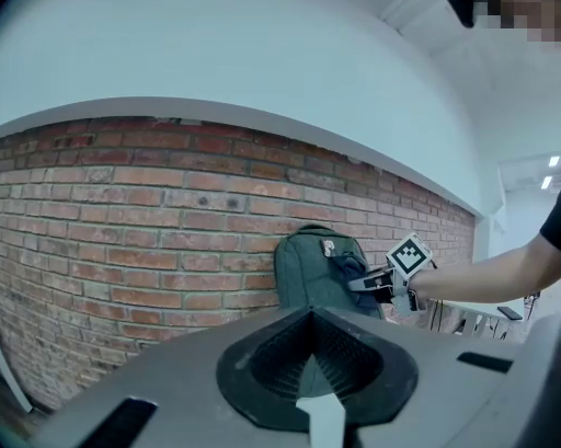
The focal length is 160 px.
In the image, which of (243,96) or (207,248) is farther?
(207,248)

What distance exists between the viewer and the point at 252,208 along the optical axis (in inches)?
19.90

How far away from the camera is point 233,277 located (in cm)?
48.0

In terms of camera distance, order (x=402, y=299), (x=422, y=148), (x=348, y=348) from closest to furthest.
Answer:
(x=348, y=348)
(x=402, y=299)
(x=422, y=148)

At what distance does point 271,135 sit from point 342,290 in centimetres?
51.9

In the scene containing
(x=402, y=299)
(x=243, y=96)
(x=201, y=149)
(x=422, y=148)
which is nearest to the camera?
(x=402, y=299)

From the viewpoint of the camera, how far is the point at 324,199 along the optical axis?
57.5cm

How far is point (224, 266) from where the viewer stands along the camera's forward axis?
1.553 feet

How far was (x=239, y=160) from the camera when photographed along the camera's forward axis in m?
0.495

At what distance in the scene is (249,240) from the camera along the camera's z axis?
19.62 inches

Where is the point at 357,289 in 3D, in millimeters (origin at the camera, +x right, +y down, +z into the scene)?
(171, 150, 329)

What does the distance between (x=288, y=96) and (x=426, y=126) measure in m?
0.749

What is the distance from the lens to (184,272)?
442 millimetres

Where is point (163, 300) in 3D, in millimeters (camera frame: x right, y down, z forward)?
(-348, 219, 419)

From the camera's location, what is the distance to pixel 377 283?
0.978ft

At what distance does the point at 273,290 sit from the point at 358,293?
0.902ft

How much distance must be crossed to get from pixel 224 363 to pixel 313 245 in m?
0.421

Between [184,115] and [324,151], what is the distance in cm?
47.4

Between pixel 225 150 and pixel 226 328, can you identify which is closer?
pixel 226 328

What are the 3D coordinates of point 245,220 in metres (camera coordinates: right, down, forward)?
(-0.104, -0.010, 0.499)

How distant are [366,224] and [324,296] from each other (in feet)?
1.390

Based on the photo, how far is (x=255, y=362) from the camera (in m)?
0.058

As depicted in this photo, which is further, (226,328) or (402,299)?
(402,299)
